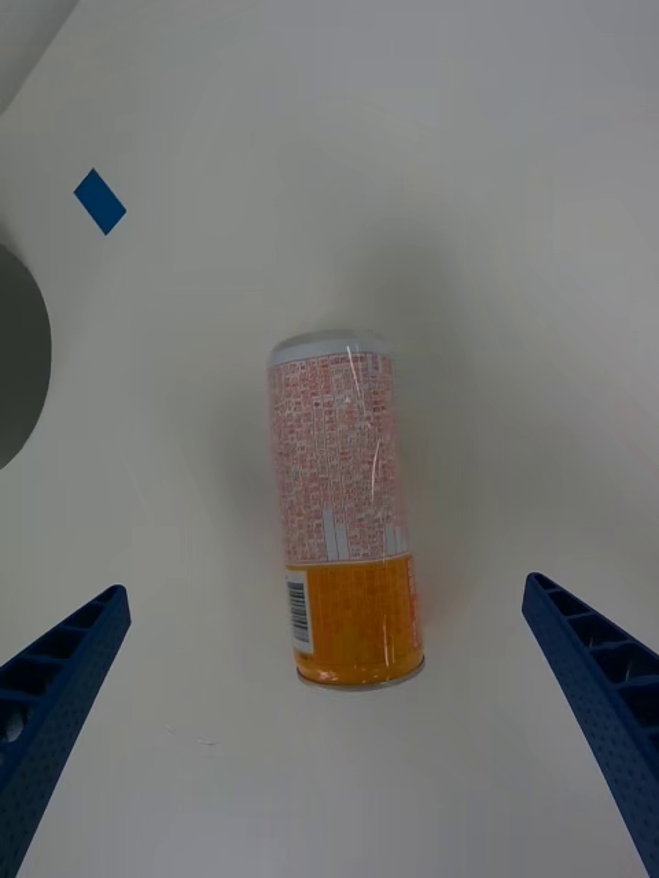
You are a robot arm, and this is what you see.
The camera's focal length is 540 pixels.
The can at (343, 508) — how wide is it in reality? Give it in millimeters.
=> 46 mm.
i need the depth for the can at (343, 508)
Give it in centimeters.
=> 19.7 cm.
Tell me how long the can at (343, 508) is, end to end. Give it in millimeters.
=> 129 mm.
